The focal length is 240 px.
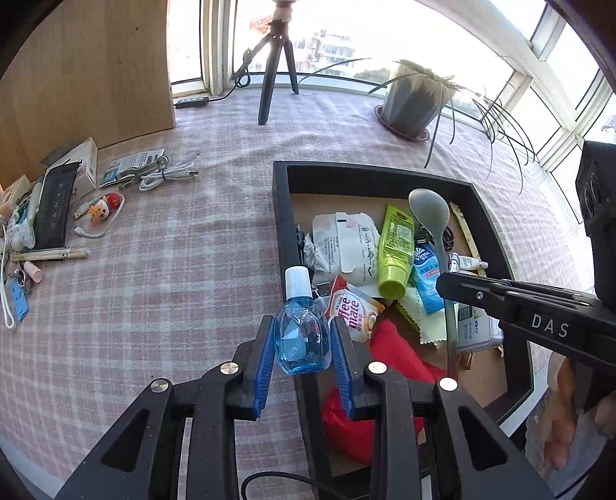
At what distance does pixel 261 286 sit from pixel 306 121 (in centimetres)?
26.2

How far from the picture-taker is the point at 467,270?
0.253m

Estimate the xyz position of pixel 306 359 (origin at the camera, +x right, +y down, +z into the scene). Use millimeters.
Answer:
(1, 45, 102)

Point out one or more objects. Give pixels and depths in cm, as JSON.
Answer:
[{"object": "blue eye-drop bottle", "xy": [302, 331], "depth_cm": 10.7}, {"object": "checked desk", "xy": [185, 269], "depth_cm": 19.3}]

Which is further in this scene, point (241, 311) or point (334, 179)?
point (334, 179)

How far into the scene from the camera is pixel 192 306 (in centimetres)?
18.2

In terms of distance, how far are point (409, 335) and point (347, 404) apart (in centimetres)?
16.6

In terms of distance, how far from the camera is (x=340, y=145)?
300 millimetres

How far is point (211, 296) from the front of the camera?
7.42 inches

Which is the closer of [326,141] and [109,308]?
[109,308]

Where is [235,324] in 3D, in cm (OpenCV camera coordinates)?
(-5.6, 5.2, 18.3)

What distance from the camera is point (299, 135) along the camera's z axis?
29.5 cm

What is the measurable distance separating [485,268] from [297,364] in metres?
0.307

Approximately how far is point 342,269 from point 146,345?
187mm

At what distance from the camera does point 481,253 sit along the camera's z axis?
27.9cm

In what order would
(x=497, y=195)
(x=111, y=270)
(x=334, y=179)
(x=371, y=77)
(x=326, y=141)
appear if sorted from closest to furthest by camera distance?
(x=111, y=270), (x=334, y=179), (x=326, y=141), (x=497, y=195), (x=371, y=77)

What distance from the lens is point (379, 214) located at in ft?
0.853

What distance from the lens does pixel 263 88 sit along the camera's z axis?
0.287m
